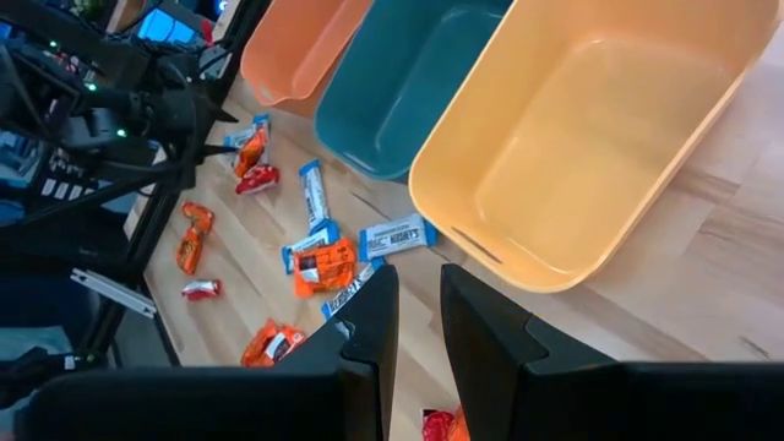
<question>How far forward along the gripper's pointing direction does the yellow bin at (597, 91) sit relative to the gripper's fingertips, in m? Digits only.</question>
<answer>0.215</answer>
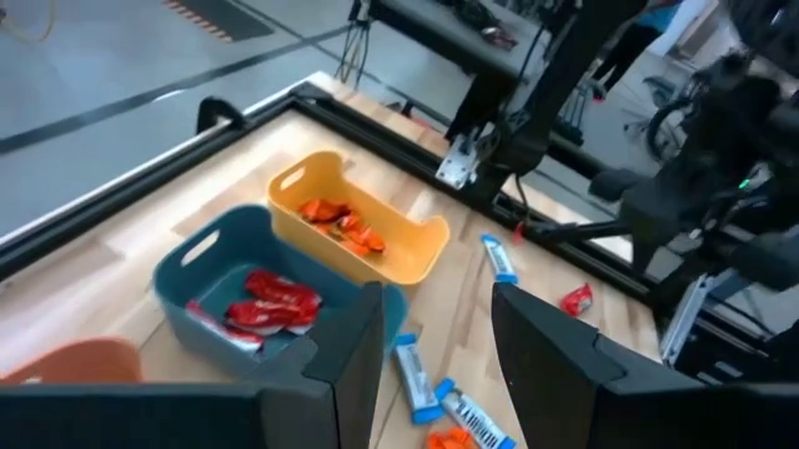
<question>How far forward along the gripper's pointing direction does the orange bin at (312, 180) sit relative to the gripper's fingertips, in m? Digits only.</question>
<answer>0.419</answer>
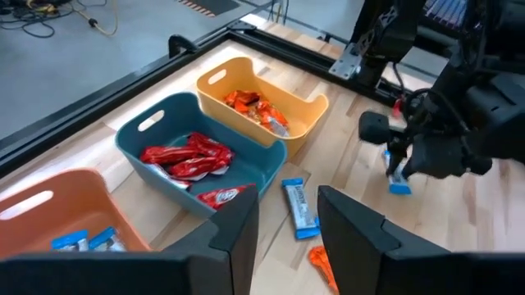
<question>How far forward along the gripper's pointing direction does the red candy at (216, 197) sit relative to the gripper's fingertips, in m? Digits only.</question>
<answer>0.223</answer>
